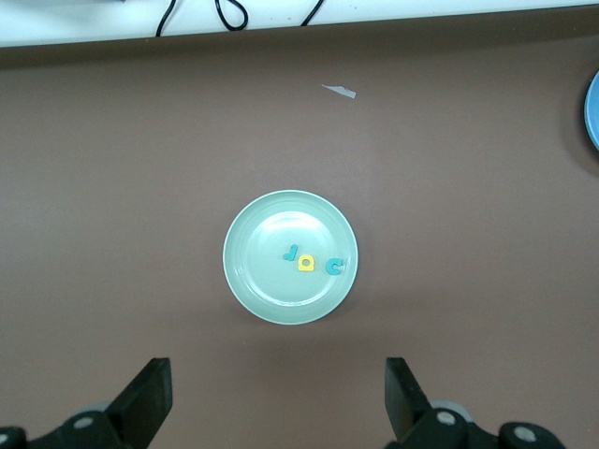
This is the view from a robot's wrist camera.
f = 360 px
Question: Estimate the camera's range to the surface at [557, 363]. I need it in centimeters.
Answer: 53.7

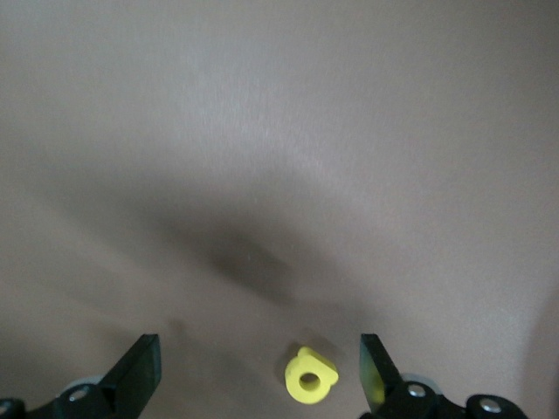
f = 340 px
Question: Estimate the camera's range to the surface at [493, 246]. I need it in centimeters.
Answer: 18.7

